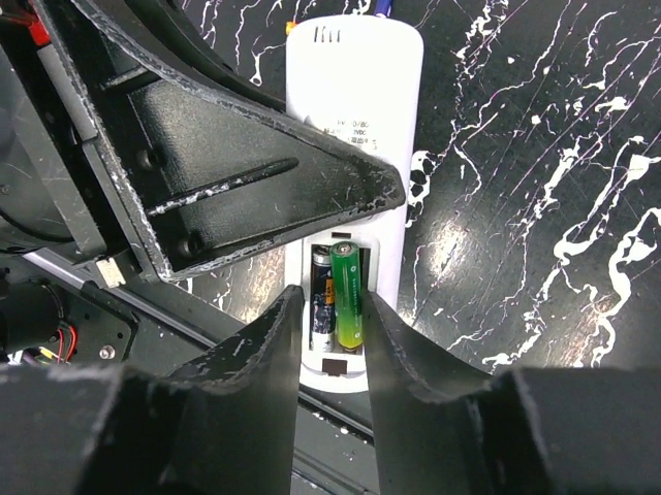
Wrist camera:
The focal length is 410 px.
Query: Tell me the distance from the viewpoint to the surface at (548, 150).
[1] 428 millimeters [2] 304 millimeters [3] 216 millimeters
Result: [2]
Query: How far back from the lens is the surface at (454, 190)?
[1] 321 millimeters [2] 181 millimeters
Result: [1]
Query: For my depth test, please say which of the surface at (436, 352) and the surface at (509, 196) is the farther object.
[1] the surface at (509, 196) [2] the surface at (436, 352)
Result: [1]
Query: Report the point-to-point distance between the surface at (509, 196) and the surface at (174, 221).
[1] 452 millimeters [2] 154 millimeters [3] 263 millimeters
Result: [3]
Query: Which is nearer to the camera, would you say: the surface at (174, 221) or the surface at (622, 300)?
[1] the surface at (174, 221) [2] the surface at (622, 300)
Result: [1]
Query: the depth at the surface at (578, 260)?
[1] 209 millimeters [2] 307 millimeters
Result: [2]
